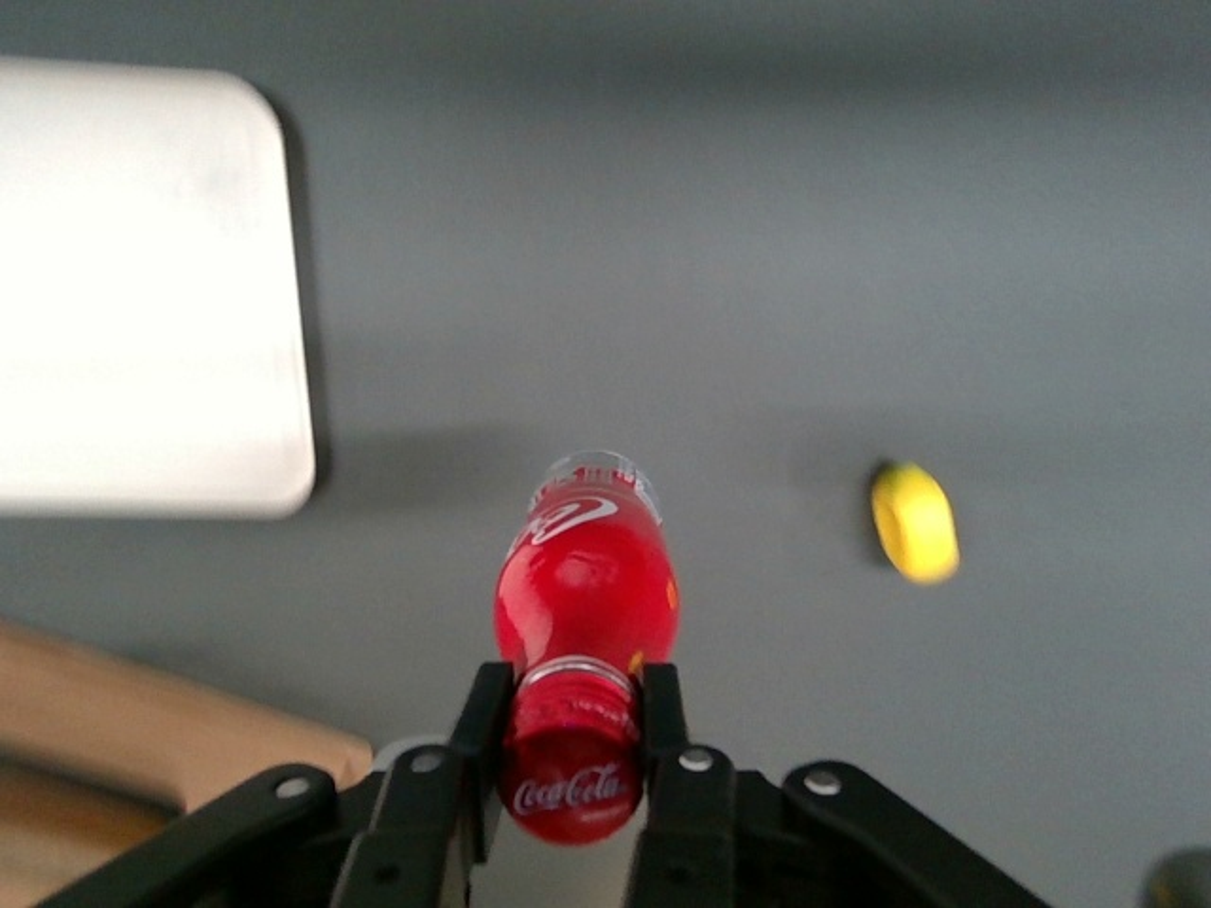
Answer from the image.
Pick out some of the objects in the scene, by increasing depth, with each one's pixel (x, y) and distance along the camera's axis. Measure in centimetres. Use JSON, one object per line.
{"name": "white tray", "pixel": [152, 362], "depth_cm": 45.7}
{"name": "wooden object", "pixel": [80, 712], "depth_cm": 48.5}
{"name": "yellow object", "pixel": [914, 524], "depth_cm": 48.6}

